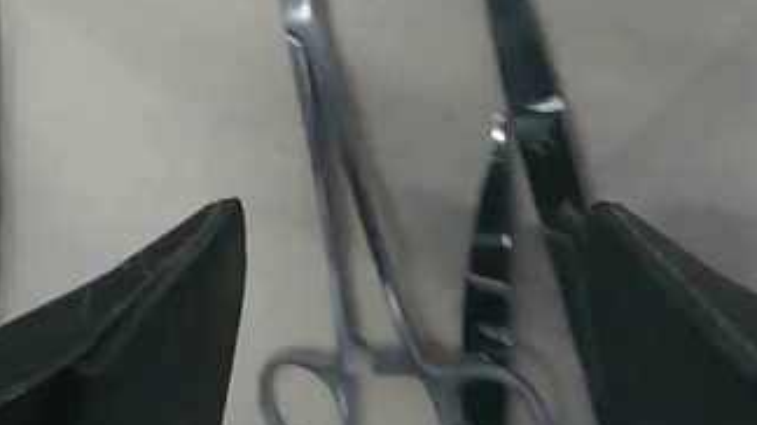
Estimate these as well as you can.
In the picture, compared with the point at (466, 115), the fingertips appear lower.
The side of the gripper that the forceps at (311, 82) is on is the left.
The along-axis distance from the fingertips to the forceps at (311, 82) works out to 1.5 inches.
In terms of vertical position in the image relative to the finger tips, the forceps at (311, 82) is further up.
